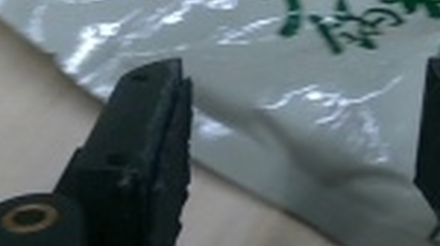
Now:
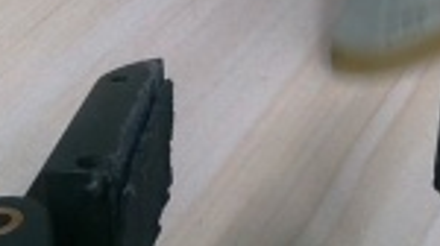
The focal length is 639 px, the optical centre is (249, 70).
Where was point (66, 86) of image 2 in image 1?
hidden
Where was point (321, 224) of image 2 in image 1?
out of view
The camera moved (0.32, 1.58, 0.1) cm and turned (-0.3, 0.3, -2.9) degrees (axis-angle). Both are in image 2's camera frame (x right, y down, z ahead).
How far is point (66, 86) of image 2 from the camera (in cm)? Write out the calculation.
In image 1: hidden, so can't triangulate
Estimated depth ≈ 15.2 cm
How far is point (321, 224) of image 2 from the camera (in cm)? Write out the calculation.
In image 1: out of view, so can't triangulate
Estimated depth ≈ 14.2 cm
